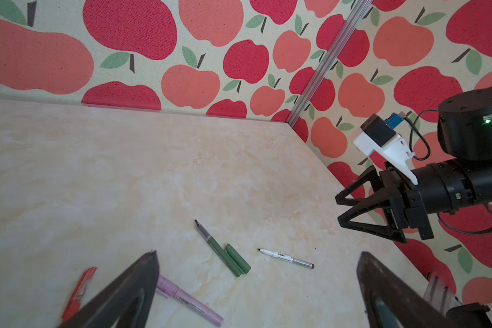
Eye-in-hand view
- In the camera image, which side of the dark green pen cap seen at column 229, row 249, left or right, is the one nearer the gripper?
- right
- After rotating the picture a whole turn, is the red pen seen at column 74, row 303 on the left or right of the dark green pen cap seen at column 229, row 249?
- left
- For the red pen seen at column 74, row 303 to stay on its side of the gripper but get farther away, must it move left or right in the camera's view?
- left
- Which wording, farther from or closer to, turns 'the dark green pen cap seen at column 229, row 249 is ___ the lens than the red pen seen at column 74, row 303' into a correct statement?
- farther from
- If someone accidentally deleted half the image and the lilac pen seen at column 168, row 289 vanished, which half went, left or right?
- left
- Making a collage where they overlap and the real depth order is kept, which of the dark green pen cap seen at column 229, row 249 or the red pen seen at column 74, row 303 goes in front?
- the red pen
